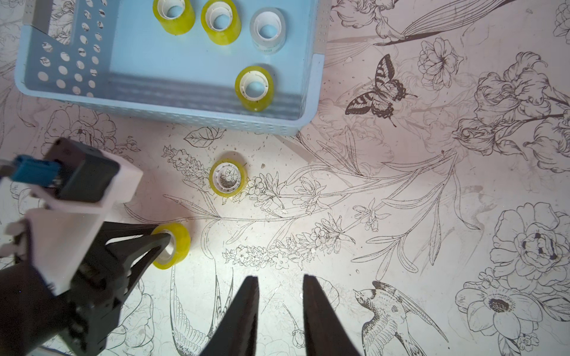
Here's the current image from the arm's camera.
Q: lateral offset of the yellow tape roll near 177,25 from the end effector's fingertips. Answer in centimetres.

left by 13.9 centimetres

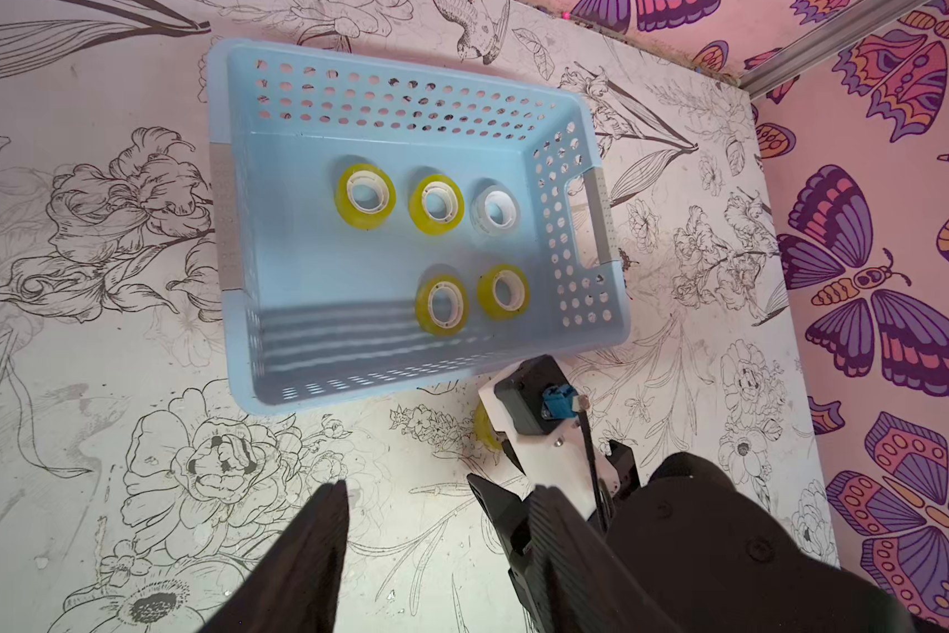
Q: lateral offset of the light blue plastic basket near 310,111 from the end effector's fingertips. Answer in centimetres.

left by 10.1 centimetres

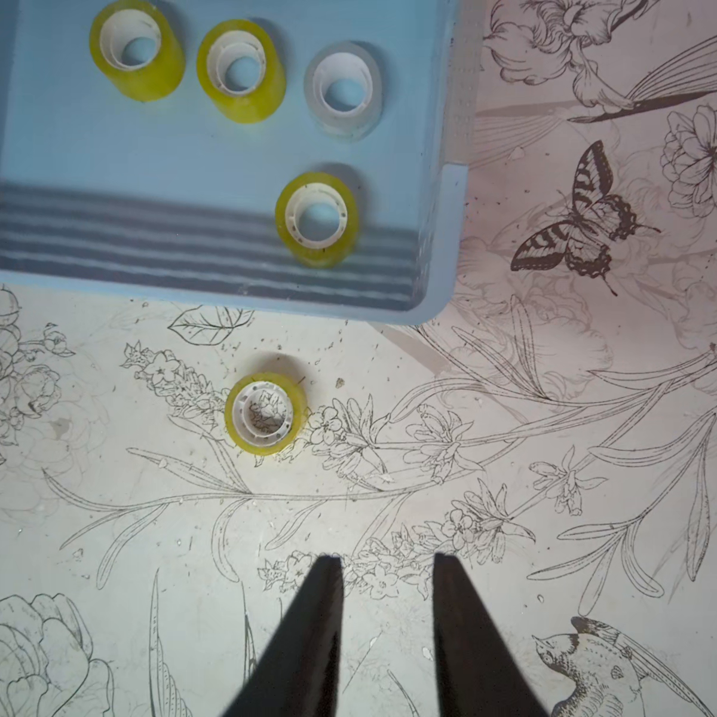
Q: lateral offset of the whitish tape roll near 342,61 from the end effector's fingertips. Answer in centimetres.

left by 2.9 centimetres

